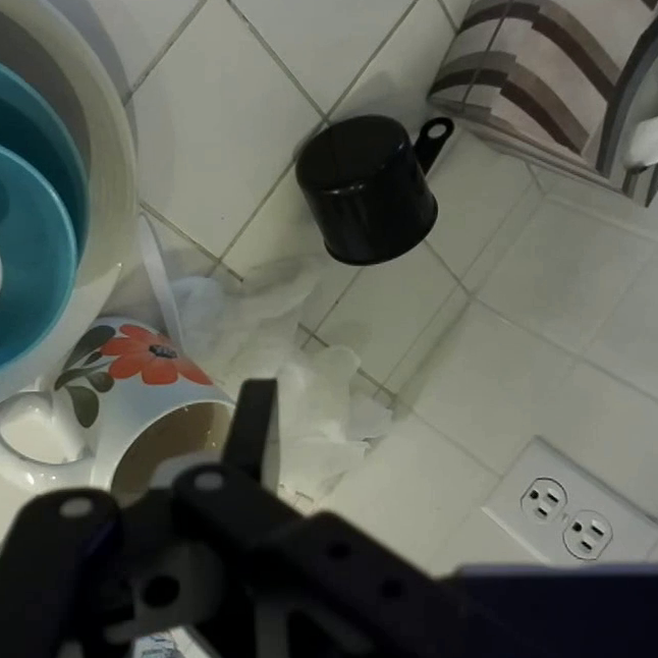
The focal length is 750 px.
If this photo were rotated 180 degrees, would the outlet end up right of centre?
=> No.
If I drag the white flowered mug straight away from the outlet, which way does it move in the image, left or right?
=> Left.
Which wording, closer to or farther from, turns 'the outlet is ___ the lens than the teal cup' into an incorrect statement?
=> Closer to.
